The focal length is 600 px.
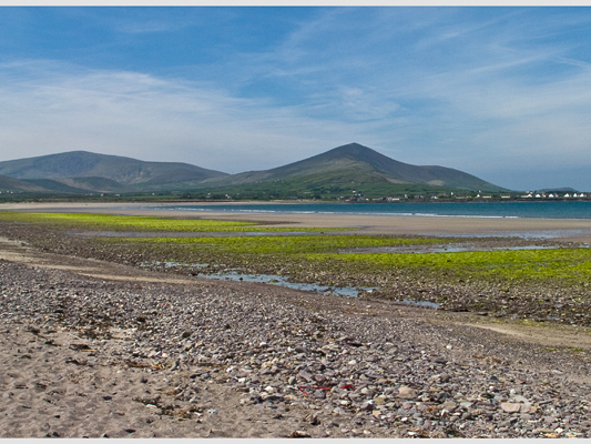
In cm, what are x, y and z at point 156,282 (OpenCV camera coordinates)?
(-479, 211, 2121)

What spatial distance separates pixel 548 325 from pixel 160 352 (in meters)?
9.64

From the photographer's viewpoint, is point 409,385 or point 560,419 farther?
point 409,385

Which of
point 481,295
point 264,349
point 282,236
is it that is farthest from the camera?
point 282,236

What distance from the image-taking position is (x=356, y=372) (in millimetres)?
9437

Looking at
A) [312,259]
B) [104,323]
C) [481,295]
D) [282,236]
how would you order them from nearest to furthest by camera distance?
[104,323]
[481,295]
[312,259]
[282,236]

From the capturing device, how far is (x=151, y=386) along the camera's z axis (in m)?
8.71

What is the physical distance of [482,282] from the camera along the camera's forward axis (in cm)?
2177

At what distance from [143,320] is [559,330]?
975 cm

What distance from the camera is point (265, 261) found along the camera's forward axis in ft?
98.4

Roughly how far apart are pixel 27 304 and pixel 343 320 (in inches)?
293

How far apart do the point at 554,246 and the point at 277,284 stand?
2193 centimetres

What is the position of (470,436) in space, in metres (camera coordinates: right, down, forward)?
(2.09, 2.56, 7.06)

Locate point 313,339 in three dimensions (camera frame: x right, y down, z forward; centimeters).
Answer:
(35, 226, 1159)

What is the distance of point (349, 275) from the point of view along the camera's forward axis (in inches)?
962

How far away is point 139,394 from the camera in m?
8.31

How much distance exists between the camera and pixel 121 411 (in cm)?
759

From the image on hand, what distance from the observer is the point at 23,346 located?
10645 mm

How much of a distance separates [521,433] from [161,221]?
7092 cm

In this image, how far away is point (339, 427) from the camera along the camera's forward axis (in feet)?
23.9

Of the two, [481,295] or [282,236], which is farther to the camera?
[282,236]

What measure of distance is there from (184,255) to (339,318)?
19.6 metres

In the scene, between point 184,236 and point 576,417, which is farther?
point 184,236
